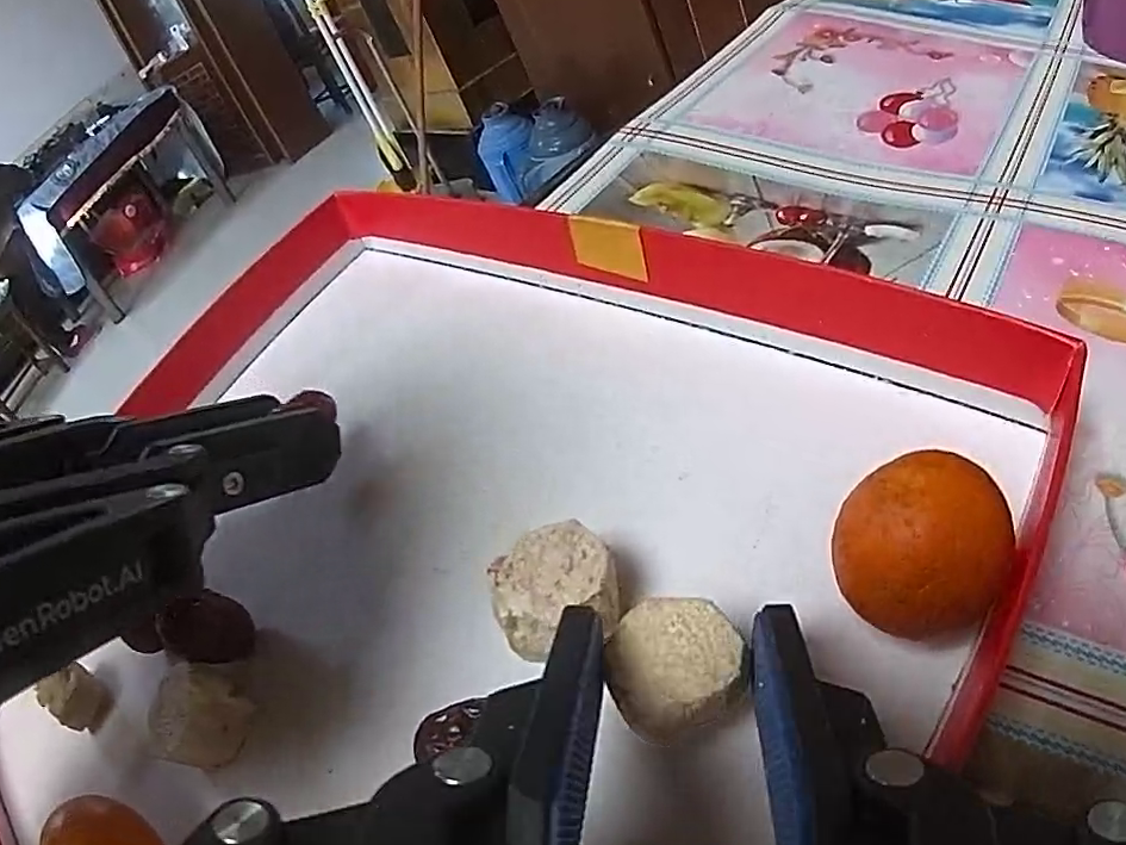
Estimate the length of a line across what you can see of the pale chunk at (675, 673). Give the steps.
Real span ≈ 2.5 cm
Edge pixels: (675, 597), (675, 741)
Span in the image = 741 - 597 = 144 px
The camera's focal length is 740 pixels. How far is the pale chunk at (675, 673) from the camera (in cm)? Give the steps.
Distance from the camera = focal length × real span / span in the image = 740 × 2.5 / 144 = 12.8 cm
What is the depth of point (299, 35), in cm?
296.4
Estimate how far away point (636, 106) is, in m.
1.445
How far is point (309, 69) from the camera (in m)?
3.089
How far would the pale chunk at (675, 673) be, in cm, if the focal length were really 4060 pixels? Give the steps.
Distance from the camera = focal length × real span / span in the image = 4060 × 2.5 / 144 = 70.5 cm
